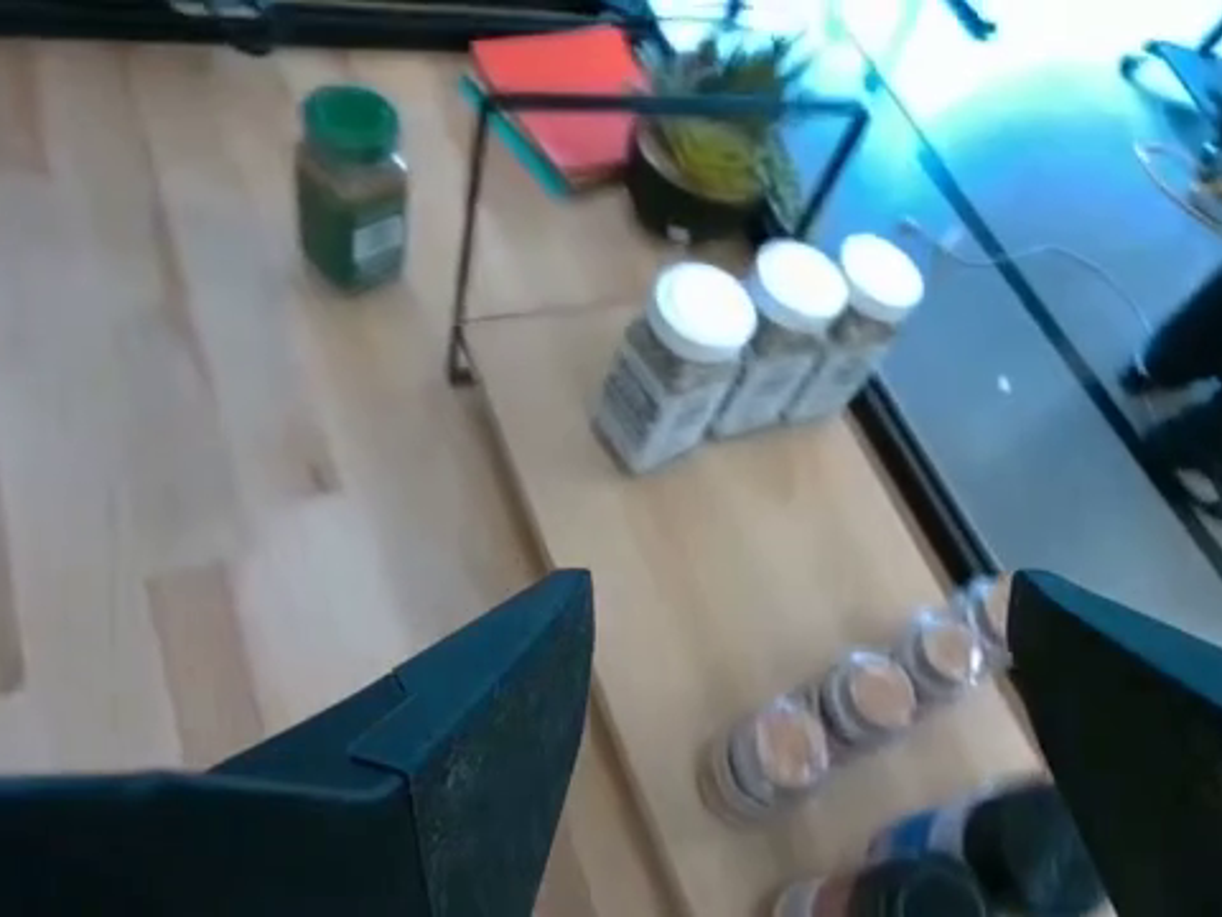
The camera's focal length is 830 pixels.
> For the green-lidded jar at (347, 161) to end up at the small potted plant, does it shift right or left?
right
> Going by the photo, to move the white-capped spice jar at (879, 268) to where the green-lidded jar at (347, 161) is, would you go right or left?
left
> Would the green-lidded jar at (347, 161) turn out too wide for fingers spreading to 37 millimeters? True or false?
true
